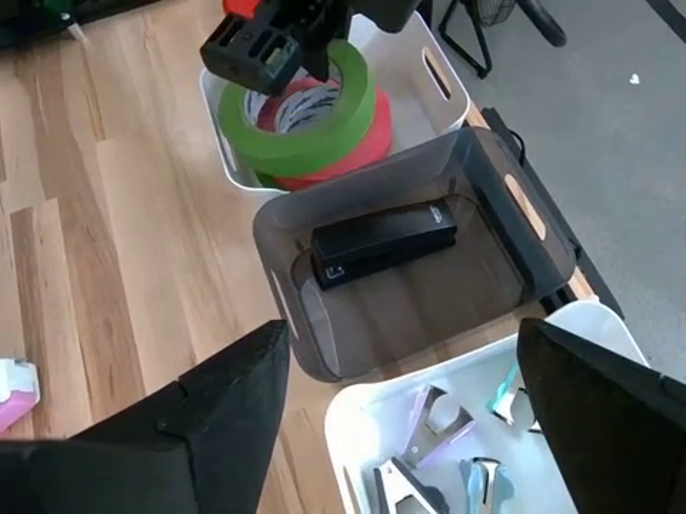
Which is closer to where the photo was taken from, point (x=380, y=103) or point (x=76, y=59)?
Options: point (x=380, y=103) | point (x=76, y=59)
Answer: point (x=380, y=103)
From the camera, how far is the black stapler at pixel (x=380, y=244)?
Options: 35 cm | 53 cm
Answer: 35 cm
Is point (x=560, y=100) or is point (x=90, y=92) the farther one from the camera?
Options: point (x=560, y=100) | point (x=90, y=92)
Answer: point (x=560, y=100)
does the camera sit more than 20 cm from point (x=526, y=304)
Options: No | Yes
Answer: Yes
depth of point (x=625, y=94)
Options: 80 cm | 150 cm
Answer: 150 cm
please estimate depth for point (x=608, y=180)
Options: 28 cm | 138 cm | 81 cm | 48 cm
Answer: 138 cm
